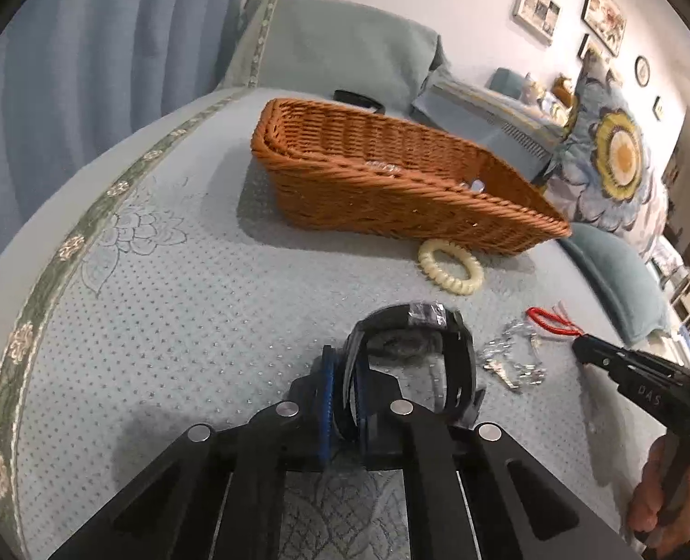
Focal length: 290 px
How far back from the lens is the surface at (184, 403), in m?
approx. 0.098 m
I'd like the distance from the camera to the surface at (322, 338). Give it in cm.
approx. 14.1 cm
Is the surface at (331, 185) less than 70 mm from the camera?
no
